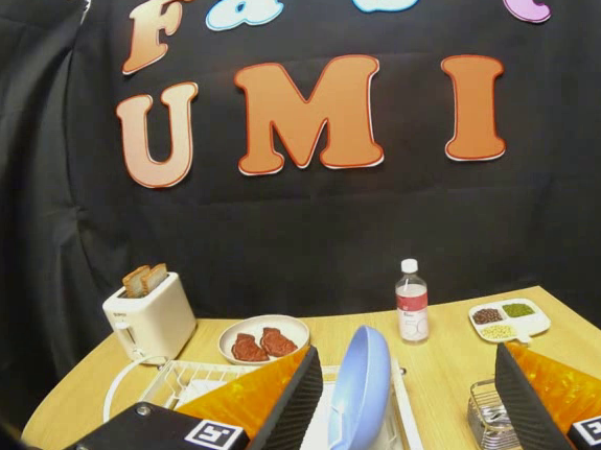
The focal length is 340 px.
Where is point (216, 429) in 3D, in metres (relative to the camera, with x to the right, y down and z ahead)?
(-0.028, 0.063, 0.076)

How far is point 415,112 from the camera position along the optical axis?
2.273 feet

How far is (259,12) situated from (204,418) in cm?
91.4

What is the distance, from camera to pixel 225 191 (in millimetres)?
812

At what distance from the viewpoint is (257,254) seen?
83.1cm

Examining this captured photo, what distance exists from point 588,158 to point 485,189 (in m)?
0.313

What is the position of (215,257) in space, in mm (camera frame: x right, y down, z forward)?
(-220, 93, 855)

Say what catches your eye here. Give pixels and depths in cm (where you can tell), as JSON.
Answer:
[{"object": "white plate", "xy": [262, 339], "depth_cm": 65.8}, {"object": "light blue plate", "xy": [359, 392]}, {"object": "small wire basket", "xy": [491, 419]}, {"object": "small bottle", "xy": [412, 302], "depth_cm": 54.5}, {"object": "divided snack tray", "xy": [510, 318], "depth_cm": 54.4}, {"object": "white toaster", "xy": [149, 314], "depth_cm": 57.1}]

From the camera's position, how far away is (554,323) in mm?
511

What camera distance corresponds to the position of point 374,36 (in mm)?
670

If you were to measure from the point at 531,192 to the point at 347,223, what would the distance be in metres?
0.458

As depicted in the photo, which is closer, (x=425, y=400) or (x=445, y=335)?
(x=425, y=400)

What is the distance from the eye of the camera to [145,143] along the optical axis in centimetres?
82.2

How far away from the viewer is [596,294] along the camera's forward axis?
2.229 feet

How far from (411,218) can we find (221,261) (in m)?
0.483

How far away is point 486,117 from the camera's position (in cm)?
66.3

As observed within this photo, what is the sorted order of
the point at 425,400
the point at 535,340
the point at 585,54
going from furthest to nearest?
the point at 585,54 → the point at 535,340 → the point at 425,400
